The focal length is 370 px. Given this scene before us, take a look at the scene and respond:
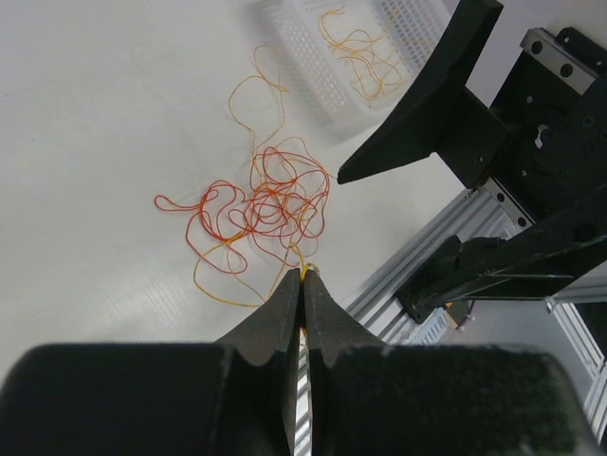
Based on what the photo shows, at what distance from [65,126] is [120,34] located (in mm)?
158

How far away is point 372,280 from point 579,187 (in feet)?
1.467

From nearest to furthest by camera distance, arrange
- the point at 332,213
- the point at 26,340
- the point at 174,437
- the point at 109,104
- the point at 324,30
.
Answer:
the point at 174,437, the point at 26,340, the point at 109,104, the point at 332,213, the point at 324,30

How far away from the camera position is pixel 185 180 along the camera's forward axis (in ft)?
1.646

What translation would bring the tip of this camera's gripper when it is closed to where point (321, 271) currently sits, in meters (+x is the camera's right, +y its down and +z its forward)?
(0.044, 0.029, 0.418)

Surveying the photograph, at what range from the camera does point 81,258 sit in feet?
1.400

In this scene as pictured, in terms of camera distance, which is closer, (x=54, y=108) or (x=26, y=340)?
(x=26, y=340)

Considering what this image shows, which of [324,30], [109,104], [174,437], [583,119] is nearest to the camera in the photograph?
[174,437]

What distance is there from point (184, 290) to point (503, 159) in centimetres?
38.5

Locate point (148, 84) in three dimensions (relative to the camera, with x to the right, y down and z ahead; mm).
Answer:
(-197, -214, 505)

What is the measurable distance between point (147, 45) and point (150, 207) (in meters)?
0.237

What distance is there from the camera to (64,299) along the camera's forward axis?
0.411 metres

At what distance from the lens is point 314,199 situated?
0.589 m

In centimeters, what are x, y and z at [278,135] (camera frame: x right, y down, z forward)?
(-2.4, -16.6, 58.5)

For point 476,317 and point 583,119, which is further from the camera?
point 476,317

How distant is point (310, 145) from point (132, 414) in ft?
1.985

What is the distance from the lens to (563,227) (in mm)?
169

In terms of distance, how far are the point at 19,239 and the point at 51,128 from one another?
13.7 centimetres

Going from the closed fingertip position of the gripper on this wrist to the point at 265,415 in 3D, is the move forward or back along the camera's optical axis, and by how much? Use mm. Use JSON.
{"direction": "back", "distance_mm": 95}

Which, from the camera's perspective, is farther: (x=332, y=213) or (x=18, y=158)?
(x=332, y=213)

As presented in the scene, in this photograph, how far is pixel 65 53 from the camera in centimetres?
46.5

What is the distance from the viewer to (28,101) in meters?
0.435

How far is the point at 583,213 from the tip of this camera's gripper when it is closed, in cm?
13.6

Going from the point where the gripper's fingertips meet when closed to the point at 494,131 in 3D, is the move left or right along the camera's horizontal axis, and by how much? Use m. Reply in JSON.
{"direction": "right", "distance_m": 0.109}

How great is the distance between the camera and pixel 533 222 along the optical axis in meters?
0.197

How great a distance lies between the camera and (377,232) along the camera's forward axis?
637 mm

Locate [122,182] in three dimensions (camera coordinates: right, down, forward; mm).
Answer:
(-212, -73, 465)
